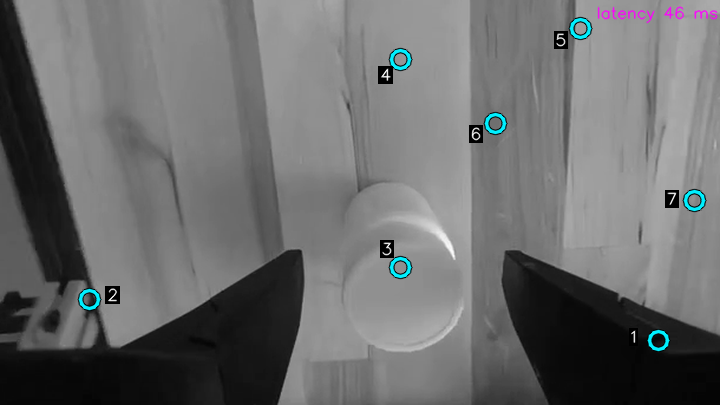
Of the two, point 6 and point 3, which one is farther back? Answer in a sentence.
Point 6 is farther.
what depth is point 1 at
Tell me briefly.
Roughly 2.2 in from the viewpoint.
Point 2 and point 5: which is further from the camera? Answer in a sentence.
Point 2 is more distant.
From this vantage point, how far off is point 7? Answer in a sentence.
Its depth is about 6.8 in.
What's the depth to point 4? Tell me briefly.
Approximately 6.4 in.
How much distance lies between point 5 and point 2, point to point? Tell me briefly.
Roughly 10.3 in.
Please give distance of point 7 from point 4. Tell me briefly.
Roughly 6.0 in in a straight line.
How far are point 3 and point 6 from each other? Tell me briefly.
Roughly 3.7 in in a straight line.
